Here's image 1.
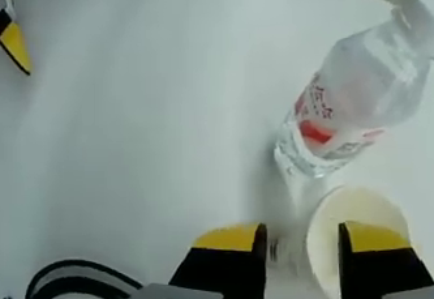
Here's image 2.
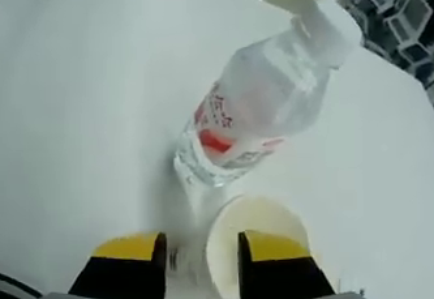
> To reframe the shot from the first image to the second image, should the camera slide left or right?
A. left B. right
B. right
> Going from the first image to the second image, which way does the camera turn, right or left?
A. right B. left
A. right
